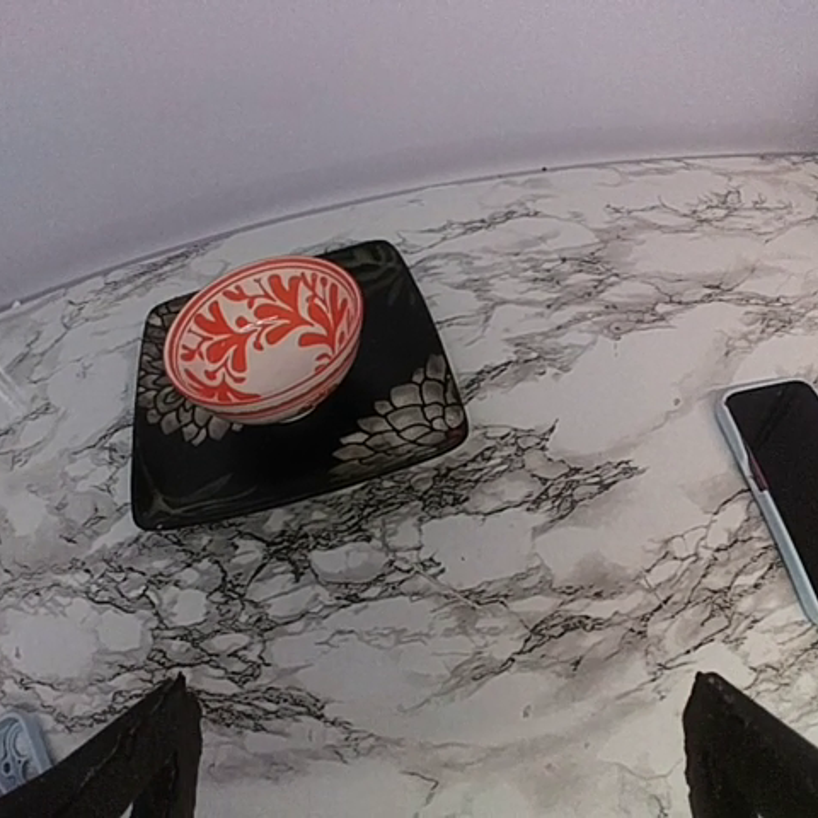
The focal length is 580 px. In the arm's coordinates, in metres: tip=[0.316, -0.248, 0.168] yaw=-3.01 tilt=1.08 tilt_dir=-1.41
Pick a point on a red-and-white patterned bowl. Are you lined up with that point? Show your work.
Red-and-white patterned bowl: at (263, 341)
Where the gripper would land if lowered vertically: (464, 764)
Gap right in the image ≈ -0.117 m
Gap up in the image ≈ 0.235 m
Image right, in the arm's axes = (cos(yaw), sin(yaw)) = (cos(-3.01), sin(-3.01)) = (-0.991, -0.131)
Image up, in the arm's axes = (-sin(yaw), cos(yaw)) = (0.131, -0.991)
Move = gap right × image right + gap up × image up = -0.117 × (-0.991, -0.131) + 0.235 × (0.131, -0.991) = (0.147, -0.218) m
Target = tip + move = (0.316, -0.248) + (0.147, -0.218) = (0.463, -0.466) m
Distance to move = √(0.147² + (-0.218)²) = 0.263 m
Lined up (within 0.02 m)? 0.263 ≥ 0.02, so no
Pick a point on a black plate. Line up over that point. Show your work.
Black plate: at (396, 413)
Where the gripper would land if lowered vertically: (464, 764)
Gap right in the image ≈ -0.033 m
Gap up in the image ≈ 0.187 m
Image right, in the arm's axes = (cos(yaw), sin(yaw)) = (cos(-3.01), sin(-3.01)) = (-0.991, -0.131)
Image up, in the arm's axes = (-sin(yaw), cos(yaw)) = (0.131, -0.991)
Move = gap right × image right + gap up × image up = -0.033 × (-0.991, -0.131) + 0.187 × (0.131, -0.991) = (0.057, -0.181) m
Target = tip + move = (0.316, -0.248) + (0.057, -0.181) = (0.373, -0.429) m
Distance to move = √(0.057² + (-0.181)²) = 0.190 m
Lined up before moving (within 0.02 m)? 0.190 ≥ 0.02, so no
